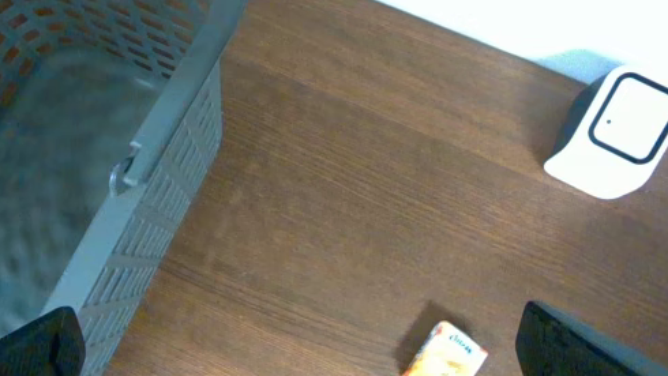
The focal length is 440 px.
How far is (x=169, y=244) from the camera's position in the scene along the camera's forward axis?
479mm

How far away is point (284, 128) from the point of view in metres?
0.534

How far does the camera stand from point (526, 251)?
0.530 m

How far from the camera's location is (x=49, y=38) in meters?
0.476

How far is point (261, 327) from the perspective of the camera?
1.572 feet

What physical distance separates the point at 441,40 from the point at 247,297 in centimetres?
40.4

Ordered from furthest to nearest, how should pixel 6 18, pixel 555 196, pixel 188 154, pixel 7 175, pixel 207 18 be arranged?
pixel 555 196 > pixel 7 175 > pixel 6 18 > pixel 188 154 > pixel 207 18

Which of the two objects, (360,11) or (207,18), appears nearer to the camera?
(207,18)

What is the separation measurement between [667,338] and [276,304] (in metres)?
0.440

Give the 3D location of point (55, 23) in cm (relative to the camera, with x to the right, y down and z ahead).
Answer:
(-30.8, -18.1, 45.9)

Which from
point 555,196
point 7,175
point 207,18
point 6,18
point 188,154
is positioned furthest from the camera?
point 555,196

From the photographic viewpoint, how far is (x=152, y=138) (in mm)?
230

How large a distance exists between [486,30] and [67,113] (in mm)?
521

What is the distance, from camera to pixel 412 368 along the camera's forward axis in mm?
466

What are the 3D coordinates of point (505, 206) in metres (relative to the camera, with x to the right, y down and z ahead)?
(0.202, 0.021, 0.540)

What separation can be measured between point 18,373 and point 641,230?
63.5cm

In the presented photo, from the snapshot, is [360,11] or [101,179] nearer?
[101,179]

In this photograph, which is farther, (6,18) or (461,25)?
(461,25)

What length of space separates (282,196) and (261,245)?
6.2 centimetres

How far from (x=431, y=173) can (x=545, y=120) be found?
16.7 cm

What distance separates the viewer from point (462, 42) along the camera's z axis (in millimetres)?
585

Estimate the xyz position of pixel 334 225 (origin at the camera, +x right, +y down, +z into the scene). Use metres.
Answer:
(0.000, 0.043, 0.513)

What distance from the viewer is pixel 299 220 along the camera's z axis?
51.0 cm
